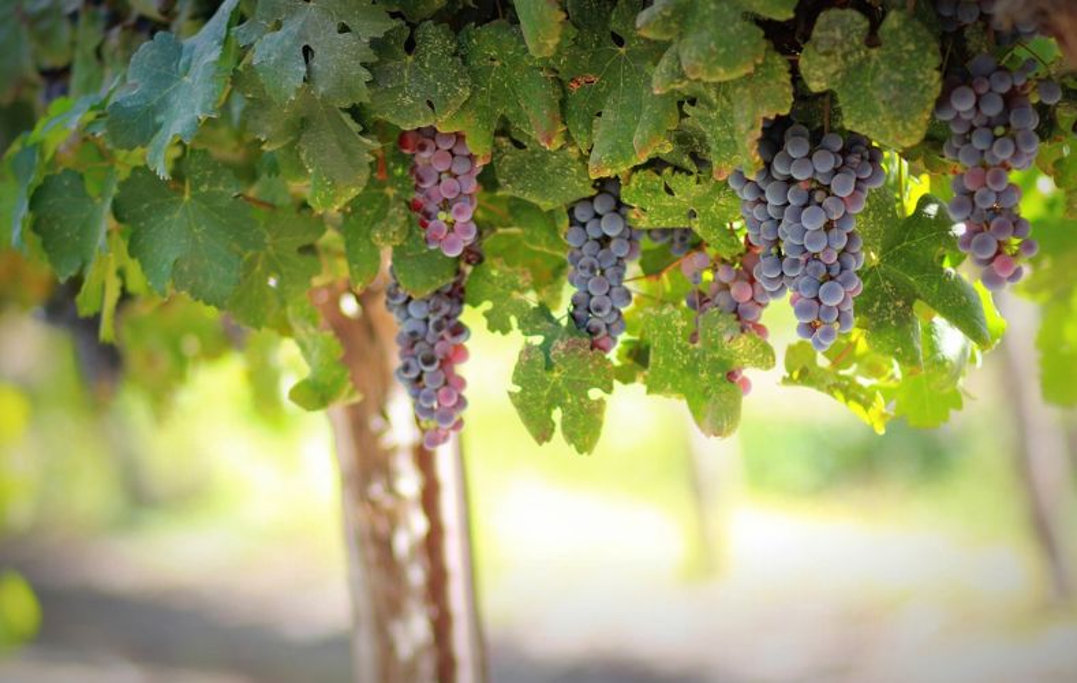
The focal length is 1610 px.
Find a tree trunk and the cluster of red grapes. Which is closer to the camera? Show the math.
Tree trunk: at (1039, 445), depth ≈ 387.7 cm
Cluster of red grapes: at (811, 223), depth ≈ 91.7 cm
Depths: 91.7 < 387.7
Answer: cluster of red grapes
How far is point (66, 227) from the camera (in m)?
1.121
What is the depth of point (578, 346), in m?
1.045
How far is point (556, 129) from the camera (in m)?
0.986
